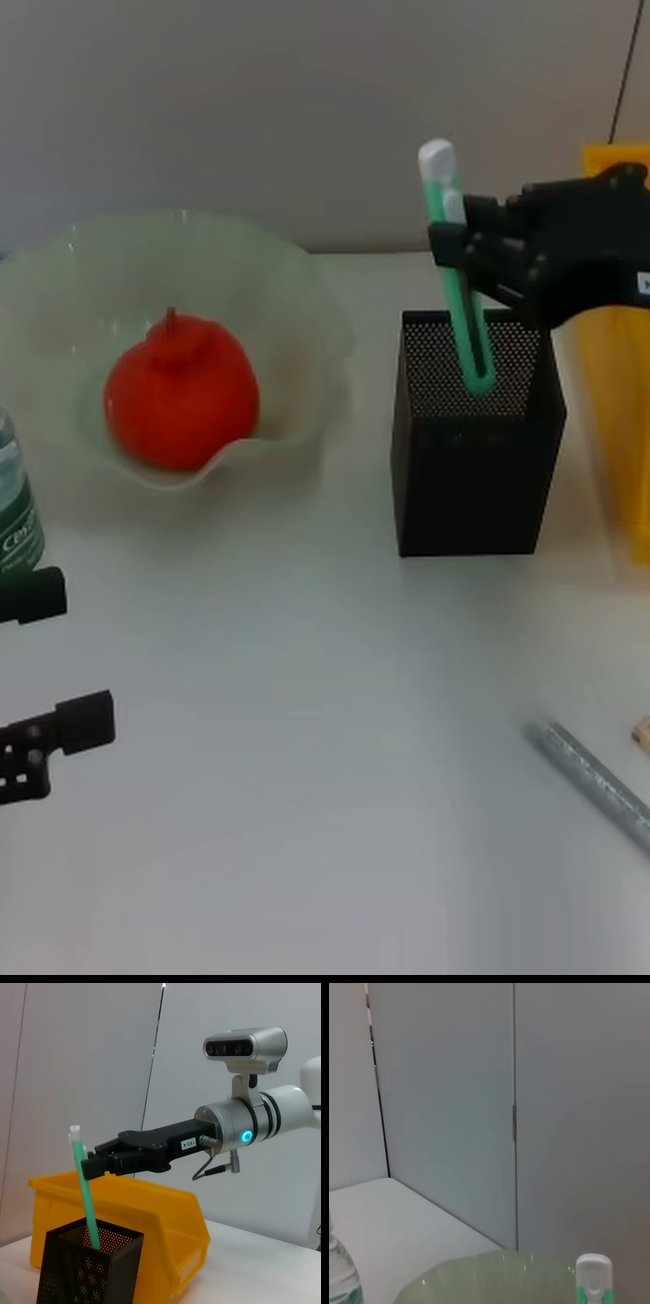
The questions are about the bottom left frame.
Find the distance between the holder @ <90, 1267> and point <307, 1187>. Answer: 23.3 inches
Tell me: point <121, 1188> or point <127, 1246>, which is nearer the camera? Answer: Point <127, 1246>
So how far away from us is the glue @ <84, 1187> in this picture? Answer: 15.4 inches
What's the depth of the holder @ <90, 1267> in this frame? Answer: 14.5 inches
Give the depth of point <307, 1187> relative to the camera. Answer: 32.8 inches
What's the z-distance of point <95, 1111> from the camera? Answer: 30.1 inches
